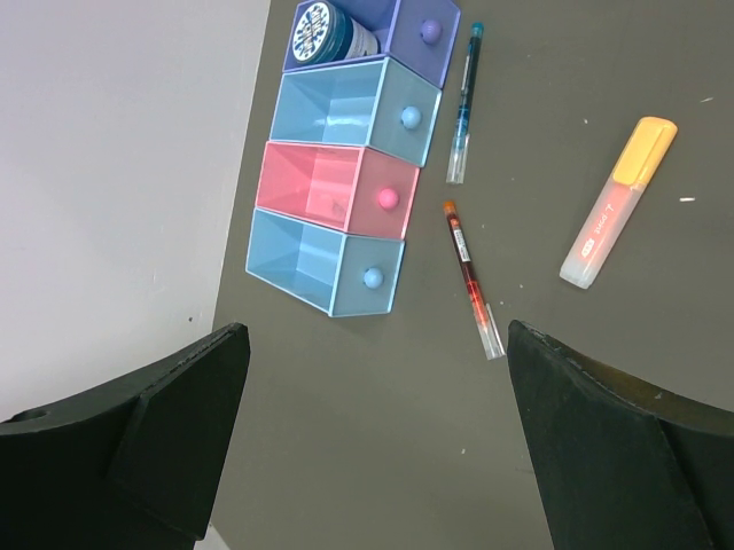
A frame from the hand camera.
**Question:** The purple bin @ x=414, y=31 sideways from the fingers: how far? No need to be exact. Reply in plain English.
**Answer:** That's 31 mm right.

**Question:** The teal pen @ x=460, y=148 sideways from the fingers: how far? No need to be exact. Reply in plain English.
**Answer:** That's 74 mm right.

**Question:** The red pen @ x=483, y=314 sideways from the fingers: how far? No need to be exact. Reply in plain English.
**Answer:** That's 88 mm right.

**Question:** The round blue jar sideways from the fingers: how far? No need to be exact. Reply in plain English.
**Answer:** That's 49 mm left.

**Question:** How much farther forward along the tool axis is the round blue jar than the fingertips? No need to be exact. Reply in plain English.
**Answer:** Something like 373 mm.

